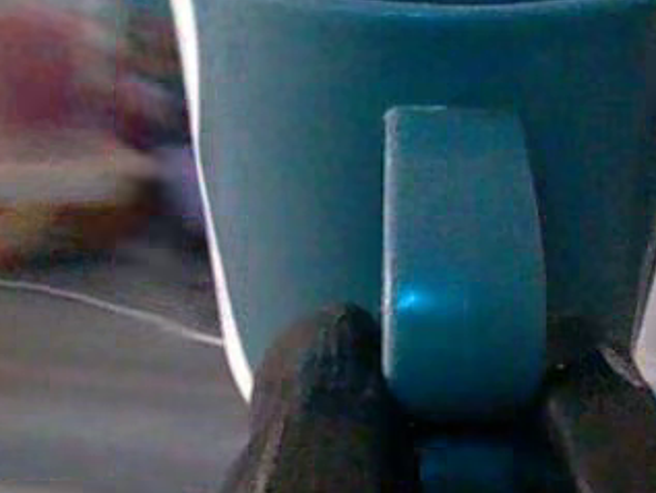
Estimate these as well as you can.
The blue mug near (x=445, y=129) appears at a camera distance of 3.7 in.
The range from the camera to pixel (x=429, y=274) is 3.0 in.
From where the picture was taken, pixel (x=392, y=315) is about 3.0 in away.
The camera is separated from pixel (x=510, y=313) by 2.9 in.
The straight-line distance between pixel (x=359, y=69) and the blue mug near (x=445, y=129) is 0.5 in.
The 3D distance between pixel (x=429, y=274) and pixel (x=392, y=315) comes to 0.2 in.
